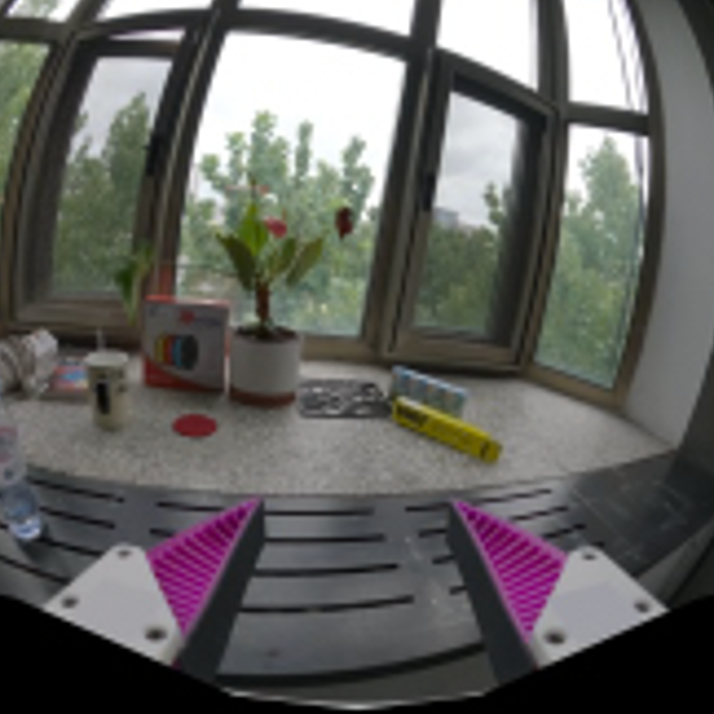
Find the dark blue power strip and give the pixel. Not in this picture.
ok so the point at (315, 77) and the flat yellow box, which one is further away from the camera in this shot The point at (315, 77).
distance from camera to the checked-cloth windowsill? Checked-cloth windowsill not visible.
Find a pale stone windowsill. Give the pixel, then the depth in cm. (526, 434), 92.0 centimetres
